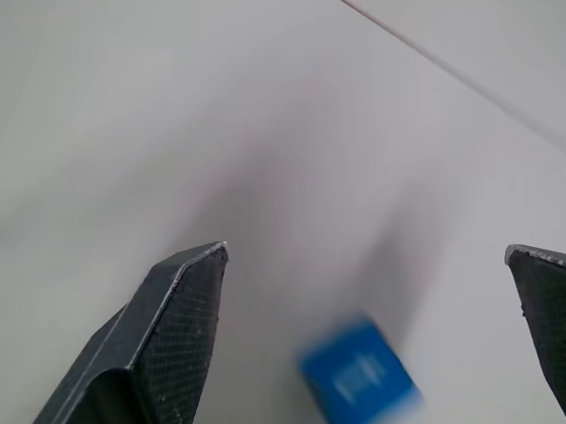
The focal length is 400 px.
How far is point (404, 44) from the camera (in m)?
0.23
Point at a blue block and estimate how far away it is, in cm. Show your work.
Location: (355, 374)
Endpoints: (318, 404), (393, 352)
Size in pixels = sqrt((393 - 318)^2 + (404 - 352)^2) = 91 px
Physical size: about 3.0 cm
Distance = focal length * physical size / size in pixels = 400 * 3.0 / 91 = 13.2 cm
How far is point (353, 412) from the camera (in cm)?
11.7
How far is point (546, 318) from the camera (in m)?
0.08
